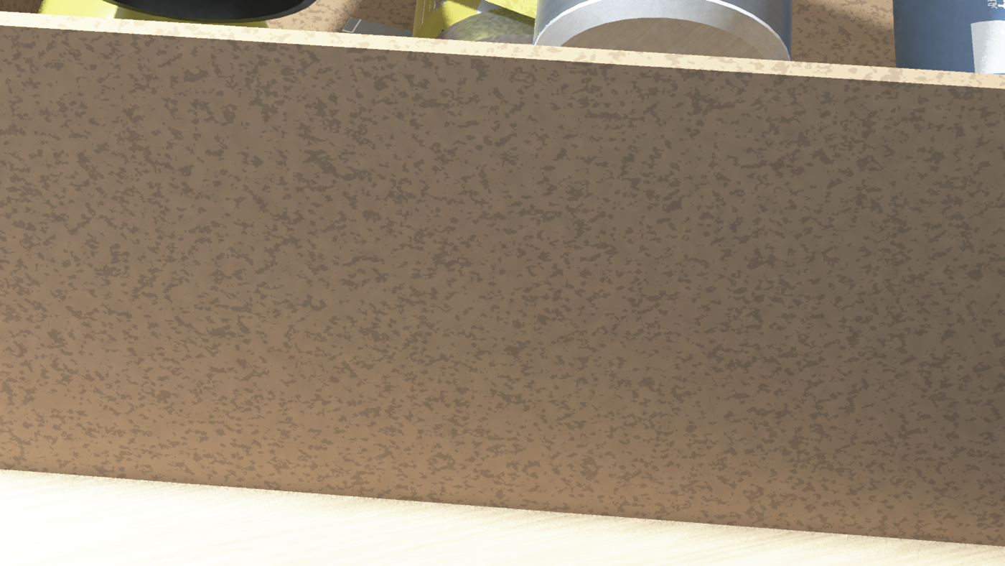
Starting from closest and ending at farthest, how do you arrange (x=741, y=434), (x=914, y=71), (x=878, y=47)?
(x=914, y=71), (x=741, y=434), (x=878, y=47)

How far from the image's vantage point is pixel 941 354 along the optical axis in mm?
508

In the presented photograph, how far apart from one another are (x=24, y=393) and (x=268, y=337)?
0.259 feet

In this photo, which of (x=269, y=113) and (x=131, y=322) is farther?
(x=131, y=322)

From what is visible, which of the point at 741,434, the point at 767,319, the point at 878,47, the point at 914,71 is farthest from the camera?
the point at 878,47

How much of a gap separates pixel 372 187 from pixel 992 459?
0.19 metres

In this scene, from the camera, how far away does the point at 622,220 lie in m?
0.48

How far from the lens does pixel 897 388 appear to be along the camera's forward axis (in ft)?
1.70

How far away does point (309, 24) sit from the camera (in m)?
0.72

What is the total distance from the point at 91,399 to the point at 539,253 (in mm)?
144

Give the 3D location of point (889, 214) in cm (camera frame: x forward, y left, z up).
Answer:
(47.4, -9.3, 1.6)

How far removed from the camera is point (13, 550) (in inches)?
22.12

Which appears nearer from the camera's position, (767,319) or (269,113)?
(269,113)

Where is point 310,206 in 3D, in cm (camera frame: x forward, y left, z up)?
(49.0, 4.8, 1.9)

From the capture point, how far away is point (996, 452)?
21.04 inches

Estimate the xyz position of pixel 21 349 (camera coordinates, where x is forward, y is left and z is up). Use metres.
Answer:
(0.541, 0.132, -0.018)

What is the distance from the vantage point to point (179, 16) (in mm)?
601

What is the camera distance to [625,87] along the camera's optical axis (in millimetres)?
453

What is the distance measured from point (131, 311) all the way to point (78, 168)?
0.171 feet

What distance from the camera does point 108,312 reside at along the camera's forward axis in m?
0.53

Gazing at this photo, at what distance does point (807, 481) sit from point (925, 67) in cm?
12.2

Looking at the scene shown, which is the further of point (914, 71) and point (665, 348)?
point (665, 348)

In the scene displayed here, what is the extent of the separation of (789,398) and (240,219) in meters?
0.15
